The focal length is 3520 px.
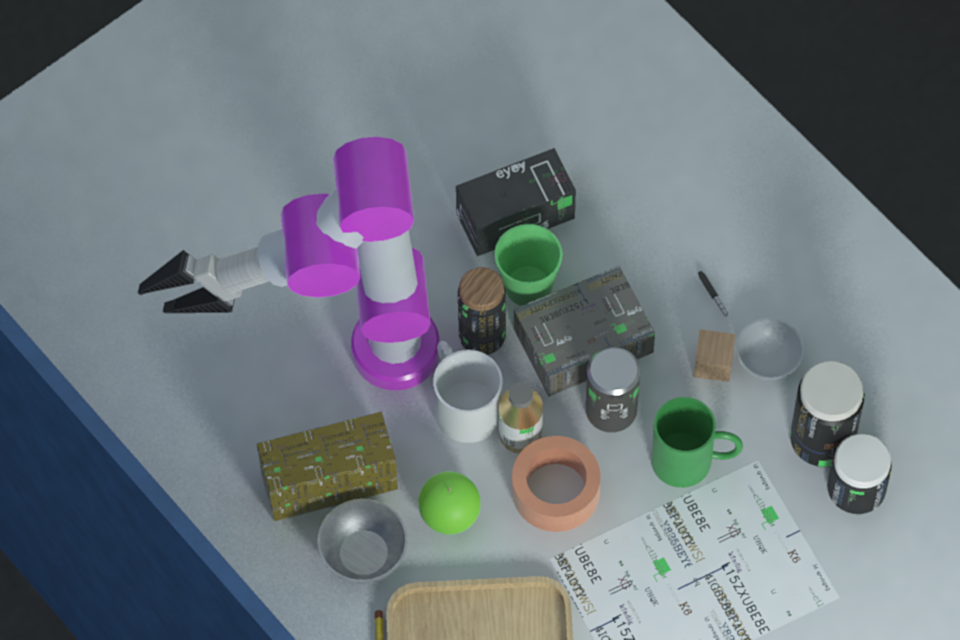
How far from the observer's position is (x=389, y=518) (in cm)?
439.8

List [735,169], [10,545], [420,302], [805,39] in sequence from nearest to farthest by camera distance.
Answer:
[420,302], [735,169], [10,545], [805,39]

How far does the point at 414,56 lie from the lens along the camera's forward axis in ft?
15.50

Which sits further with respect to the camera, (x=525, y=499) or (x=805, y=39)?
(x=805, y=39)

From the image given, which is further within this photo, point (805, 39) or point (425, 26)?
point (805, 39)

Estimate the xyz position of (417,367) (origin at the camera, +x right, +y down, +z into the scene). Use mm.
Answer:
(-79, 60, 4482)

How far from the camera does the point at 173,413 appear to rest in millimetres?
4495

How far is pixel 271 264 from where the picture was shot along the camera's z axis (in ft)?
13.69

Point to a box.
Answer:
(328,466)

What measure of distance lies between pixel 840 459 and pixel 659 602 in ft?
0.94

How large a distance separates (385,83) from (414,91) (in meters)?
0.04

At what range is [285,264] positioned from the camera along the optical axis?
4155 mm

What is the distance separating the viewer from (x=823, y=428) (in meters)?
4.35

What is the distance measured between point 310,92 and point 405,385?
0.46 meters

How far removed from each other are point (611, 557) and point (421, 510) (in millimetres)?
245

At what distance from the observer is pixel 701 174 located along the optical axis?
15.231ft

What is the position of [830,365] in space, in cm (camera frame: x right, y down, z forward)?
(43.3, 5.6, 435.0)

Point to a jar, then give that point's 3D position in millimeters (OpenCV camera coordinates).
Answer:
(859,474), at (468, 191, 4347)

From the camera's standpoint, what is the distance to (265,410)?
14.750ft
